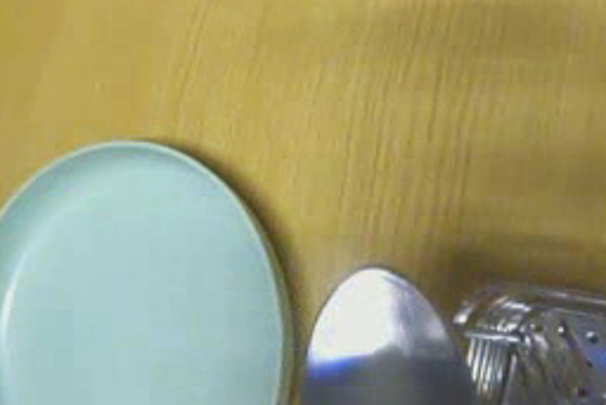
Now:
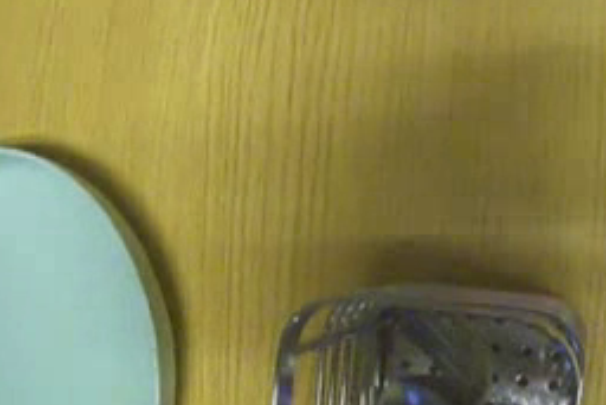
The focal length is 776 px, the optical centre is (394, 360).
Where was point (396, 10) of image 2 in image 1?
[539, 54]
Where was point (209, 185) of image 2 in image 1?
[343, 201]
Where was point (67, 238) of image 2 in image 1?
[198, 234]
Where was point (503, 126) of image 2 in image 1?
out of view
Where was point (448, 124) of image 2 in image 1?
[581, 161]
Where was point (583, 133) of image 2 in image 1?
out of view
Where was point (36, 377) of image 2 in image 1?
[140, 371]
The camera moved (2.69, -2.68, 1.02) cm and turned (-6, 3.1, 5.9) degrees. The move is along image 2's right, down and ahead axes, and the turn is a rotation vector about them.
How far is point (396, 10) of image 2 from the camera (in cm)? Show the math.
Match in image 1: (539, 54)
Lens distortion: too large to triangulate
Depth ~ 27.1 cm
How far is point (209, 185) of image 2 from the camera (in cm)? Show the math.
Match in image 1: (343, 201)
Lens distortion: too large to triangulate
Depth ~ 30.2 cm
